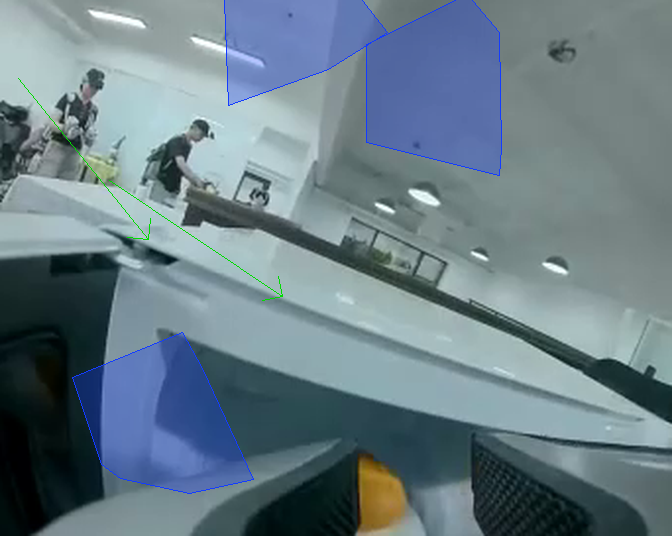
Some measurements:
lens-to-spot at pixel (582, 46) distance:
1.33m
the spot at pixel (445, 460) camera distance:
0.30m
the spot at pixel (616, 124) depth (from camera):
1.65m
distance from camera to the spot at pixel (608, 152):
1.92m
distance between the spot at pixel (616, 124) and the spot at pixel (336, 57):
2.24m
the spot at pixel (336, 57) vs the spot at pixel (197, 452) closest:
The spot at pixel (197, 452)
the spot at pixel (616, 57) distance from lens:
1.22m
